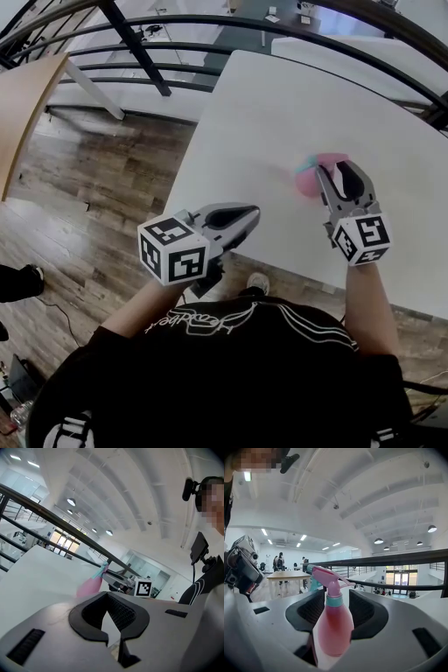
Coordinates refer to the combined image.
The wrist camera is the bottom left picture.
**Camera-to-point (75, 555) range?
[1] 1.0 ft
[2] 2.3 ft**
2

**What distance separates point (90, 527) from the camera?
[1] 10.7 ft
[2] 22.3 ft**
2

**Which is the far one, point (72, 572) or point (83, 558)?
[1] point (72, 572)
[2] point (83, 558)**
2

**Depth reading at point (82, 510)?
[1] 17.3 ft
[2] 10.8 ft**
1

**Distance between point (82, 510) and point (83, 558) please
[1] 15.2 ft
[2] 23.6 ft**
2

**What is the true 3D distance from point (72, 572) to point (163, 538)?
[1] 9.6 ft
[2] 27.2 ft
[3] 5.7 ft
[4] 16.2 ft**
4

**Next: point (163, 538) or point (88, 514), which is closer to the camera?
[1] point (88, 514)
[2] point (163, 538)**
2

